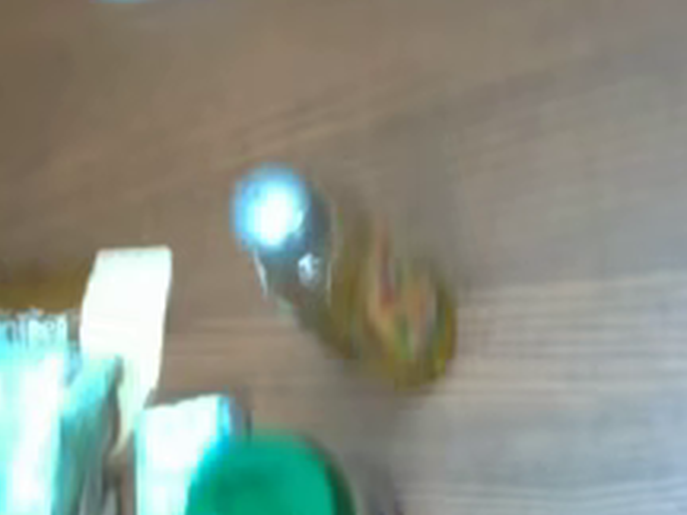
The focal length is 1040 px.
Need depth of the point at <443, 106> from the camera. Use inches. 21.1 inches
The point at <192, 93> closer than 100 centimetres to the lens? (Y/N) Y
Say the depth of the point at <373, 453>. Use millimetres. 488 millimetres
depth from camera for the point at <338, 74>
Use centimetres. 56.7 centimetres
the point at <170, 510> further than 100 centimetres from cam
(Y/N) N
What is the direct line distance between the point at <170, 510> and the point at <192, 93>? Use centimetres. 24.4 centimetres
